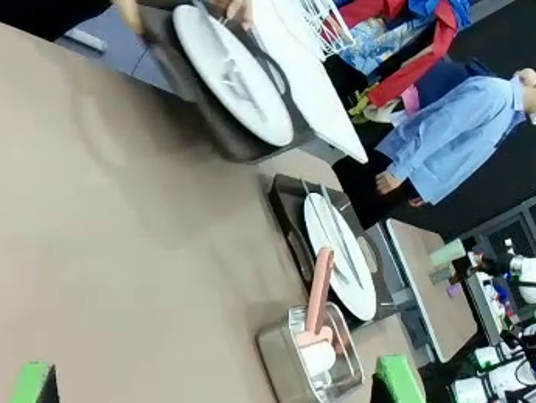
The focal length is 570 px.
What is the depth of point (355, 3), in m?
2.308
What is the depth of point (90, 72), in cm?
65.7
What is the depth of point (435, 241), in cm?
272.6
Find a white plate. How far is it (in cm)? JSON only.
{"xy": [356, 294], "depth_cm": 98.4}
